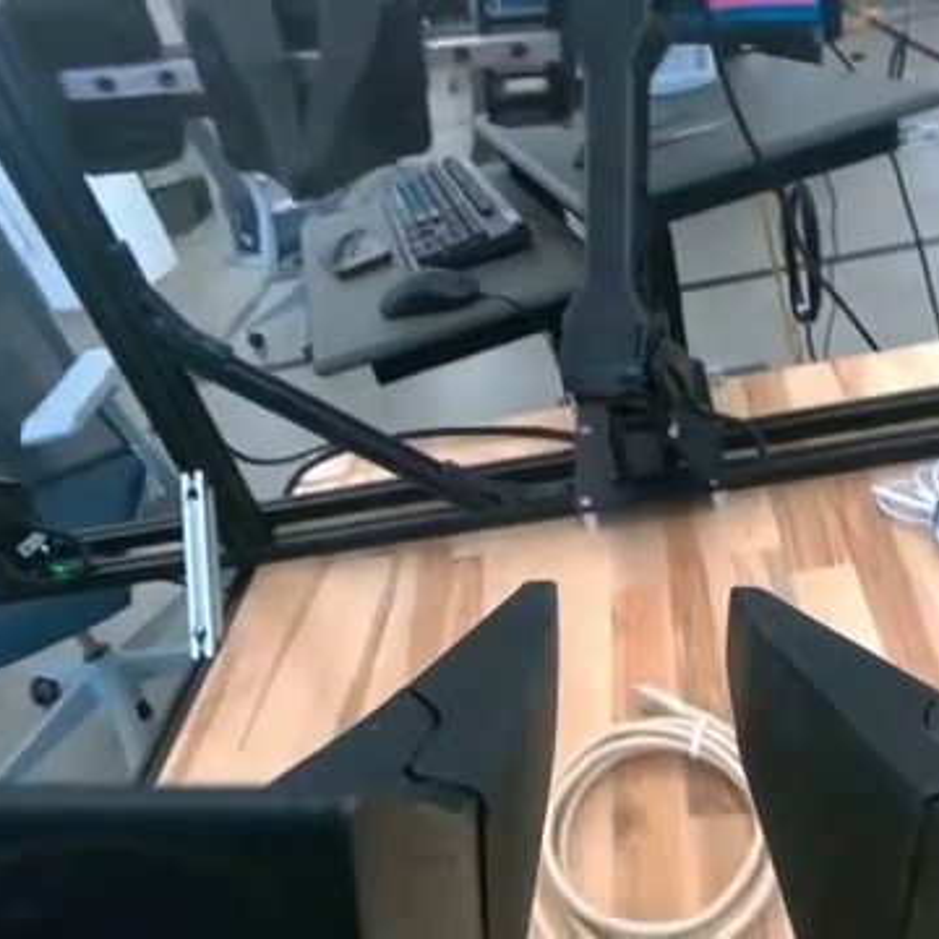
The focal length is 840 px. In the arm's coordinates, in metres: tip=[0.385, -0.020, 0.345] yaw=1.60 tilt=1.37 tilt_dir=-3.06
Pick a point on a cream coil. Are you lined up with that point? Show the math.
Cream coil: at (640, 778)
Spot straight below the gripper: below the picture
Offset right in the picture ≈ -0.040 m
Offset up in the picture ≈ 0.234 m
Picture right, in the arm's axes = (cos(yaw), sin(yaw)) = (cos(1.60), sin(1.60)) = (-0.029, 1.000)
Picture up, in the arm's axes = (-sin(yaw), cos(yaw)) = (-1.000, -0.029)
Move = offset right × picture right + offset up × picture up = -0.040 × (-0.029, 1.000) + 0.234 × (-1.000, -0.029) = (-0.233, -0.047) m
Goal = tip + move = (0.385, -0.020) + (-0.233, -0.047) = (0.152, -0.067) m
Distance to move = √((-0.233)² + (-0.047)²) = 0.238 m
Lined up (within 0.02 m)? 0.238 ≥ 0.02, so no
